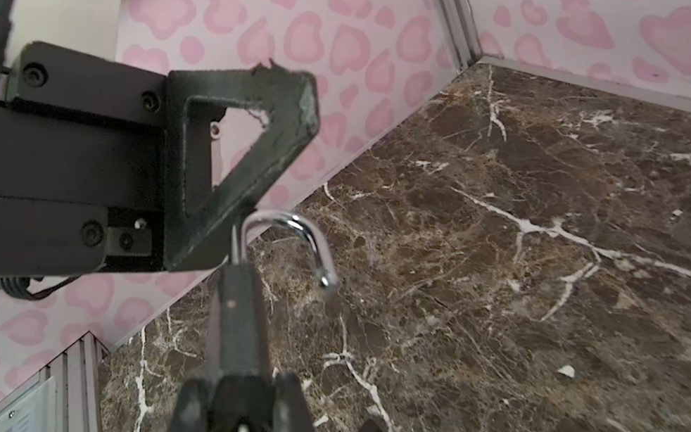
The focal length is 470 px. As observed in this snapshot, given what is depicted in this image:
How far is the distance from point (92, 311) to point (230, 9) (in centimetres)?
46.5

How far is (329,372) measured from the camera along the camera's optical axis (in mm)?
508

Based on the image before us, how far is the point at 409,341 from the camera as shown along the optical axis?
19.79 inches

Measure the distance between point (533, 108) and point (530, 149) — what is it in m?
0.074

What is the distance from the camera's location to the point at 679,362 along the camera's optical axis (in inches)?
16.65

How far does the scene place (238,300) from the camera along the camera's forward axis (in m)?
0.098

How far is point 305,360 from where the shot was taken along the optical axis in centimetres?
52.6

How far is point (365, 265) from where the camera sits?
582 mm

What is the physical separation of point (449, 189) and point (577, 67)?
0.245 m

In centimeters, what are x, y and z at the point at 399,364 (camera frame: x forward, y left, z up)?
(49.0, -4.3, -12.6)

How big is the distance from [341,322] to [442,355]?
0.109m

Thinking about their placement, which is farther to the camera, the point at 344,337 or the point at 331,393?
the point at 344,337

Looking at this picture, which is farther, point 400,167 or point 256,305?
point 400,167

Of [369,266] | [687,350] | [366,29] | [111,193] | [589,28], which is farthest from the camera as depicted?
[366,29]

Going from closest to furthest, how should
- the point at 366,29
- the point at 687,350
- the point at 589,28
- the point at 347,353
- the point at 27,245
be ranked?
the point at 27,245 < the point at 687,350 < the point at 347,353 < the point at 589,28 < the point at 366,29

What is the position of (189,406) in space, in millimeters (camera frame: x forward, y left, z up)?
(84, 28, -31)

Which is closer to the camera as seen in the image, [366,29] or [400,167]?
[400,167]

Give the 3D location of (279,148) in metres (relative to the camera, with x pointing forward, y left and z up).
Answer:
(0.115, 0.016, 0.015)

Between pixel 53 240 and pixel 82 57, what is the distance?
2.23 inches

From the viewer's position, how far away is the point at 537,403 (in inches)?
17.07

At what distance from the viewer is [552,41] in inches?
26.96

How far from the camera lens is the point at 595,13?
0.610 metres

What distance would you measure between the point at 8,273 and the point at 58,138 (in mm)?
42
